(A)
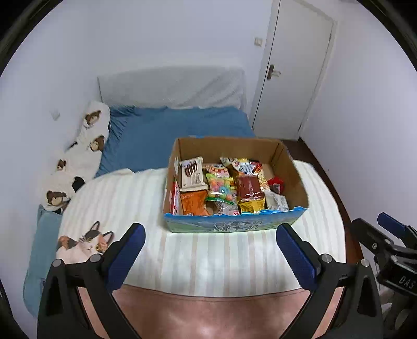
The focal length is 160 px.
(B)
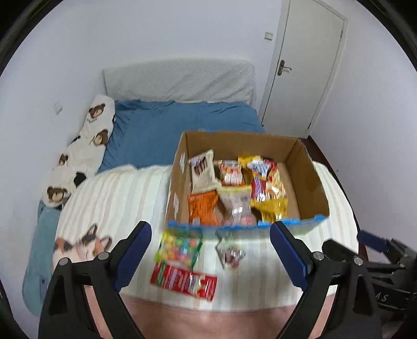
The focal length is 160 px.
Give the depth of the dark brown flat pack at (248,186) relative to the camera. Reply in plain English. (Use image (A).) The depth is 41.2 cm.
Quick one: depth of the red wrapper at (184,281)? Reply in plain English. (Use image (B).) The depth is 27.4 cm.
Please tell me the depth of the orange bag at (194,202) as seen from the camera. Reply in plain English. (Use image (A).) 40.7 cm.
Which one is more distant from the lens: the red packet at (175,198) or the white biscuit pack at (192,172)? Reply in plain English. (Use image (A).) The white biscuit pack sits farther back.
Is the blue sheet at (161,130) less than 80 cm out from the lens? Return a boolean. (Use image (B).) false
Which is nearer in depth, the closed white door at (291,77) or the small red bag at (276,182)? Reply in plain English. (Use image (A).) Pretty sure it's the small red bag.
